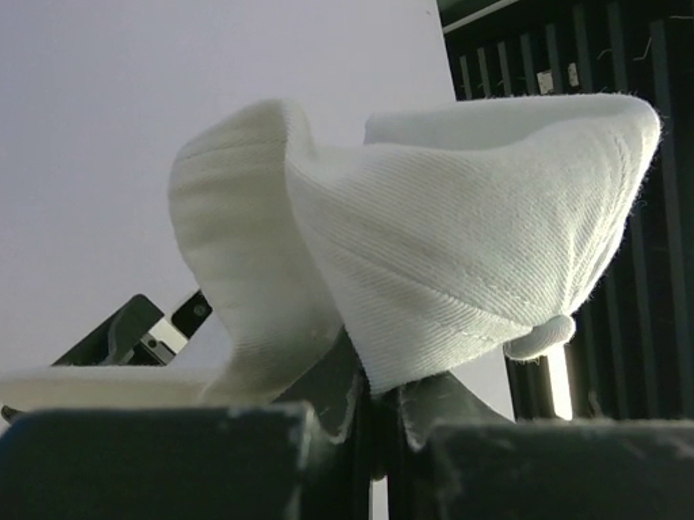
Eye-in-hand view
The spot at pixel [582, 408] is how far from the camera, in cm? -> Approx. 264.1cm.
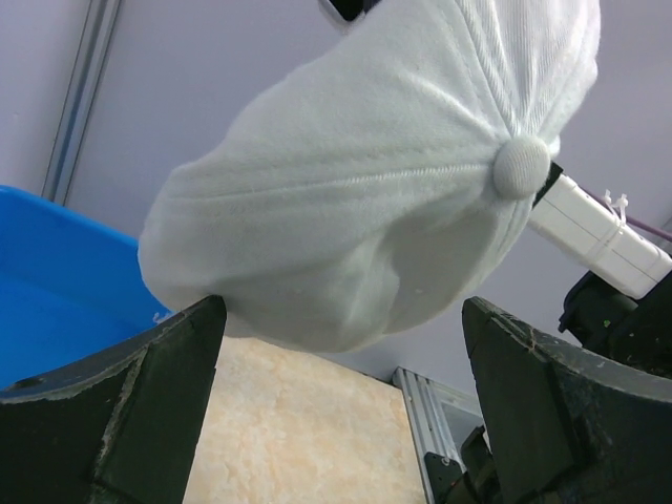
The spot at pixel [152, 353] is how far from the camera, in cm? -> Approx. 9.4cm.
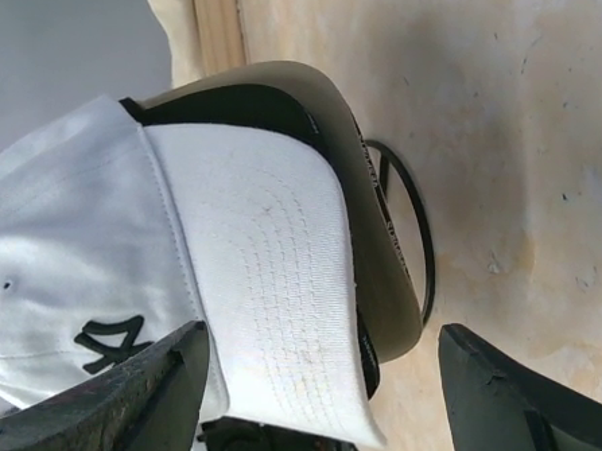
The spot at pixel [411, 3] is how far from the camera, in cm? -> Approx. 28.3cm.
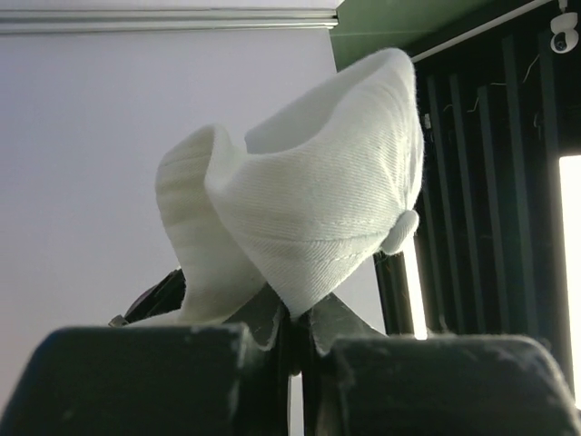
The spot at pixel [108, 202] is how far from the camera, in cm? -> Approx. 65.8cm.
